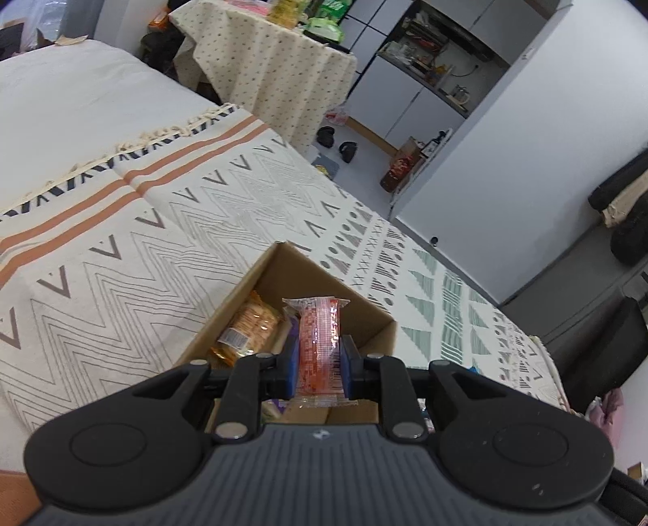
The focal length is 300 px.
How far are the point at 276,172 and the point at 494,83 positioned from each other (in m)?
2.842

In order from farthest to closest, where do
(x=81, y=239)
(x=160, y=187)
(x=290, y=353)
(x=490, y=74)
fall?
(x=490, y=74) → (x=160, y=187) → (x=81, y=239) → (x=290, y=353)

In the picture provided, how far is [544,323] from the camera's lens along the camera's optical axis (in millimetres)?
1241

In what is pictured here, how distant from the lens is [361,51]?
96.26 inches

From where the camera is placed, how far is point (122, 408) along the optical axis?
2.27 inches

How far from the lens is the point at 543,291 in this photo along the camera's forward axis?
1376 millimetres

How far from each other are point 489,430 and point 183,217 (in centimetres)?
42.1

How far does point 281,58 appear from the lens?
0.617 metres

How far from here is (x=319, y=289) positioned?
0.315m

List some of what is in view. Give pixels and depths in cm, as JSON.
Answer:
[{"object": "orange cracker pack", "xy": [247, 328], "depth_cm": 28.8}, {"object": "open cardboard box", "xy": [280, 263], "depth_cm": 31.2}, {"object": "white wall", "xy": [506, 170], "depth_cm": 125.8}]

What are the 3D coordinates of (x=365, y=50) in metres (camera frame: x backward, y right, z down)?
(-2.421, 0.464, -2.212)

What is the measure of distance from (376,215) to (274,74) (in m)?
0.451

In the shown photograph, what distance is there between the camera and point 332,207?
605 millimetres

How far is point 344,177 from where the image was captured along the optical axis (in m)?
1.785

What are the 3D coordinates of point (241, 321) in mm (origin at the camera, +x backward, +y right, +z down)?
(-290, -78, 51)

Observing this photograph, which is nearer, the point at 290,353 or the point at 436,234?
the point at 290,353

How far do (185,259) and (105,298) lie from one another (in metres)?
0.116

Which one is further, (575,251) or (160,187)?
(575,251)
